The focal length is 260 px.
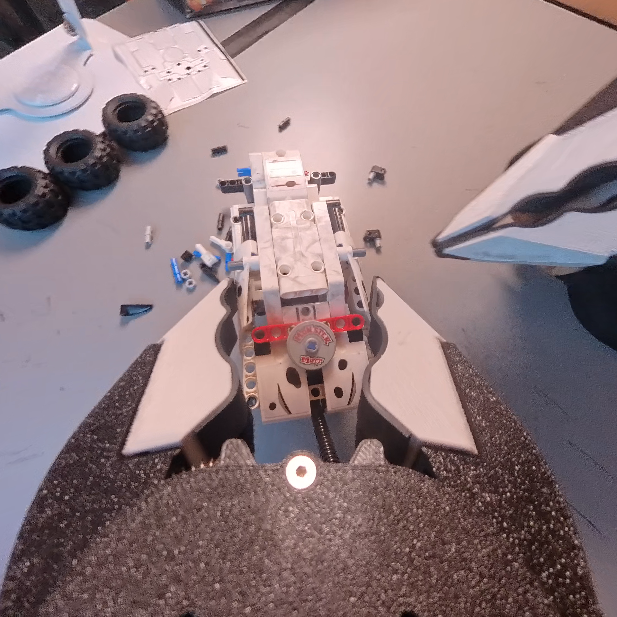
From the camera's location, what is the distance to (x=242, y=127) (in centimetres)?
27.4

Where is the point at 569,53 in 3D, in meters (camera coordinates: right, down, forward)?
(0.334, -0.327, 0.332)

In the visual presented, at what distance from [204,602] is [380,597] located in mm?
26

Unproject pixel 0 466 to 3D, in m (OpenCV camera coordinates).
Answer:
(-0.202, 0.103, 0.169)

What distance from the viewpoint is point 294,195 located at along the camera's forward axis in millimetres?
151

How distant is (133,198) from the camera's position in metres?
0.240

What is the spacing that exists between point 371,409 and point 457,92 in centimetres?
39.7

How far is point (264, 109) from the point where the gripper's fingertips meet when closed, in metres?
0.246

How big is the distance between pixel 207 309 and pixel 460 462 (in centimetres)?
9.6

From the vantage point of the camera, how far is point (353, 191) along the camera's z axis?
25.3 cm

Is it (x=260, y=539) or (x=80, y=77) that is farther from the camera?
(x=80, y=77)

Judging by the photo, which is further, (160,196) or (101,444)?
(160,196)

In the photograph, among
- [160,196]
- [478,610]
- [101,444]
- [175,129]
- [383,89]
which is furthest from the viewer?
[383,89]

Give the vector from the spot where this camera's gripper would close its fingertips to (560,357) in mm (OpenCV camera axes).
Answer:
(203, 54, 55)

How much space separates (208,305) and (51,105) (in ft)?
1.095

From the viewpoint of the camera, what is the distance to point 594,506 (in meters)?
0.176

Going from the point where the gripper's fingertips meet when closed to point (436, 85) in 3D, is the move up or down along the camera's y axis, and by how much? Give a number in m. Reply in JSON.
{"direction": "up", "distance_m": 0.248}

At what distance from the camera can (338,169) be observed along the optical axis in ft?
0.857

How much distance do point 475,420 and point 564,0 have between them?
62.3 centimetres

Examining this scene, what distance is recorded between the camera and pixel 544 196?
0.113m

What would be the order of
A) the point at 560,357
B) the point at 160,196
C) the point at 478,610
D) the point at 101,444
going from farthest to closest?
the point at 160,196, the point at 560,357, the point at 101,444, the point at 478,610

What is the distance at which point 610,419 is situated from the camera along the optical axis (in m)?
0.194

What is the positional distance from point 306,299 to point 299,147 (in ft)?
0.701

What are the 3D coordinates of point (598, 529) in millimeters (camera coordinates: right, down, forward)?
(192, 146, 171)

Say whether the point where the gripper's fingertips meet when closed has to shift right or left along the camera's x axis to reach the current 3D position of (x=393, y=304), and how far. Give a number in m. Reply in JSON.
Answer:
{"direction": "right", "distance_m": 0.037}

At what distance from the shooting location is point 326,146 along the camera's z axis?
0.886 feet

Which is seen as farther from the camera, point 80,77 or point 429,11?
point 429,11
